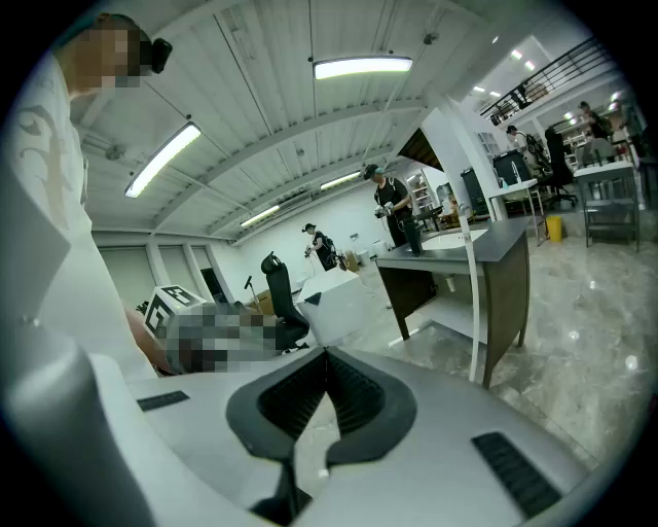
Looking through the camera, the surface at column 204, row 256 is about 3.46 m away.
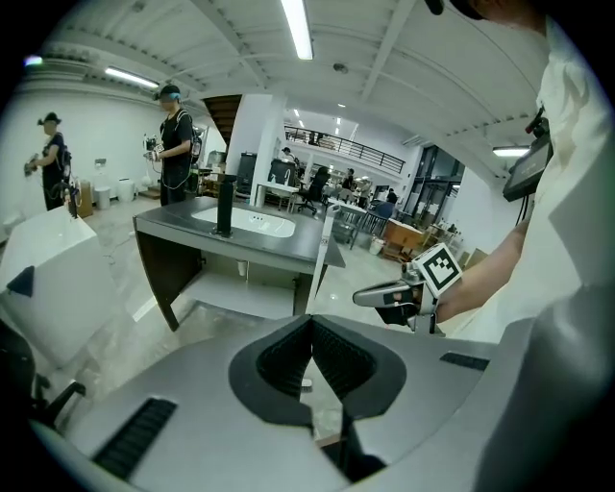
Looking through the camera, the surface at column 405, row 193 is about 4.81 m away.
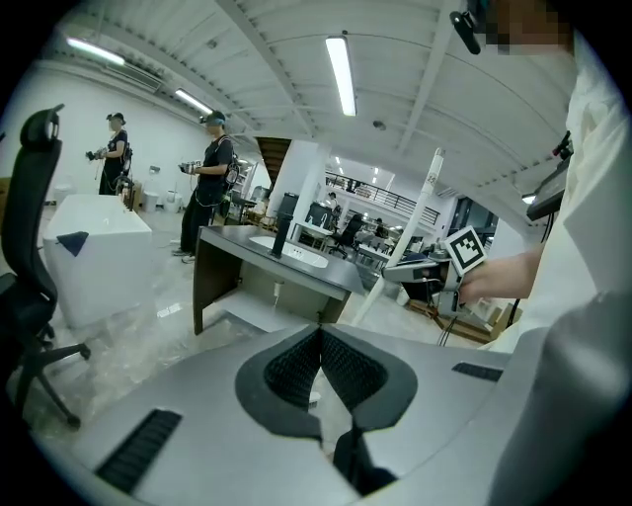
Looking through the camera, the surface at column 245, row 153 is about 4.37 m away.
